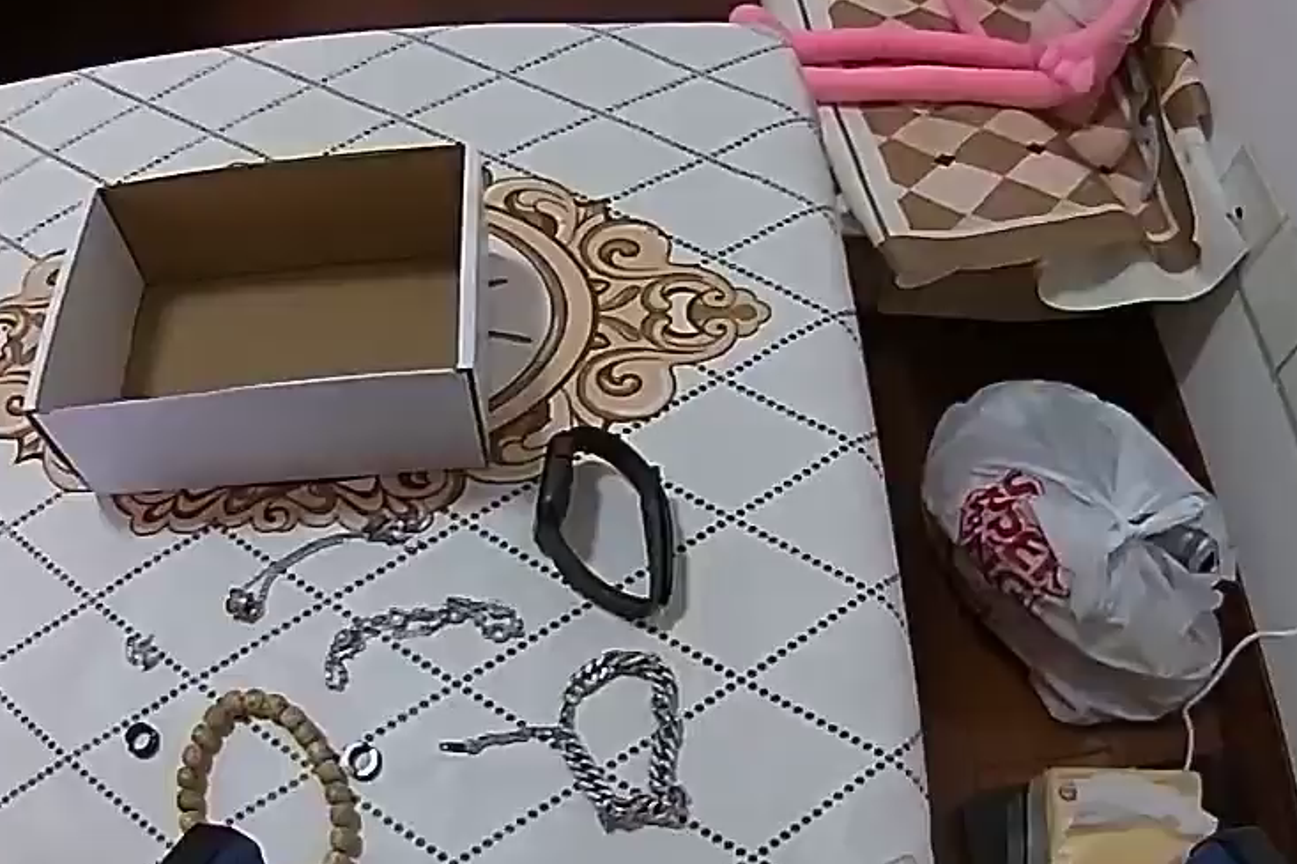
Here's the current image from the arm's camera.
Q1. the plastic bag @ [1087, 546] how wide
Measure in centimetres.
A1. 19.3 cm

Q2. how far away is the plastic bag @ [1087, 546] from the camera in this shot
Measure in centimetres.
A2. 74.4 cm

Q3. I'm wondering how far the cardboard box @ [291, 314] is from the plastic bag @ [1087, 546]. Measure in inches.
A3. 21.5 in

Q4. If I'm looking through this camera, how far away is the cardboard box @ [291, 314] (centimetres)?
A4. 46.2 cm

